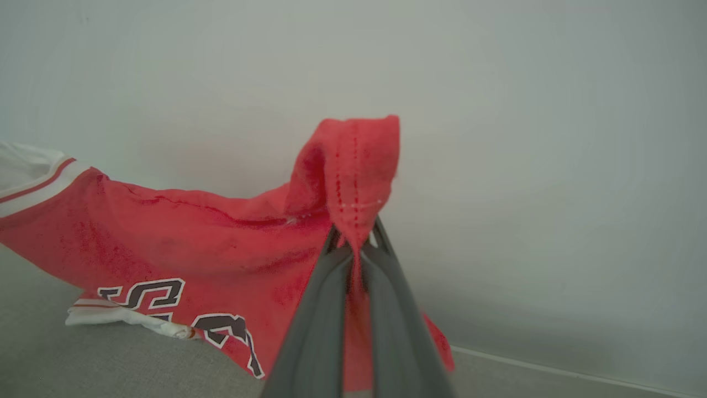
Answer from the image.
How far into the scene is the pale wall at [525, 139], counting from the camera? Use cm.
23.2 centimetres
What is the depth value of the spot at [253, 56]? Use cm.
24.0 centimetres
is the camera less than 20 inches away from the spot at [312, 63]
Yes
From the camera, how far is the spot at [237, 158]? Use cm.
31.9 centimetres
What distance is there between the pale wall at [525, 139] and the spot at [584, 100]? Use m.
0.048 metres
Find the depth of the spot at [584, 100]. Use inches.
8.0 inches
